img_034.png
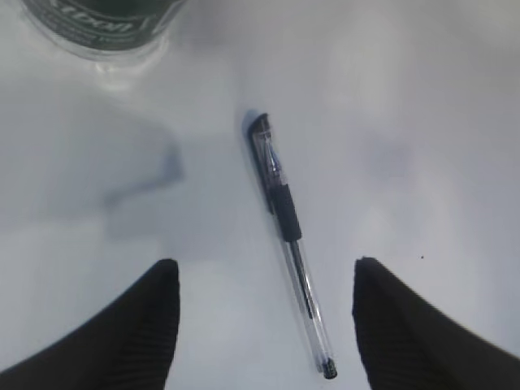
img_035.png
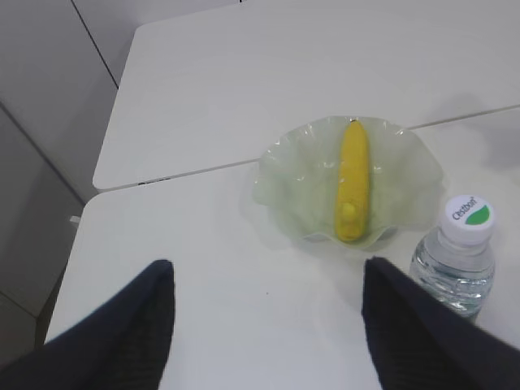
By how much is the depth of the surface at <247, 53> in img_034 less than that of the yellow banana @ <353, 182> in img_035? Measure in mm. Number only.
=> 276
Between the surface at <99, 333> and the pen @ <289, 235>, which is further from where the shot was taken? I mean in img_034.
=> pen @ <289, 235>
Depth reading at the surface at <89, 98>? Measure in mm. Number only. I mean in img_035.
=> 1172
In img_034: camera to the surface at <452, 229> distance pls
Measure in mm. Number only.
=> 270
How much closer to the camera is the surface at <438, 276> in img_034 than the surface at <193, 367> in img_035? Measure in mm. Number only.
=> 139
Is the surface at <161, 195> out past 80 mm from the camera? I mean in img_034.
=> Yep.
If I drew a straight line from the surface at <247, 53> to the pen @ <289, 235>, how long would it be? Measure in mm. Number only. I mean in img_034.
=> 95
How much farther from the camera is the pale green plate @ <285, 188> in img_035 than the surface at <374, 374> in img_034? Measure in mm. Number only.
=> 419
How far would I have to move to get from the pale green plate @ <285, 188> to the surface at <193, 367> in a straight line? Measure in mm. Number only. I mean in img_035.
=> 237
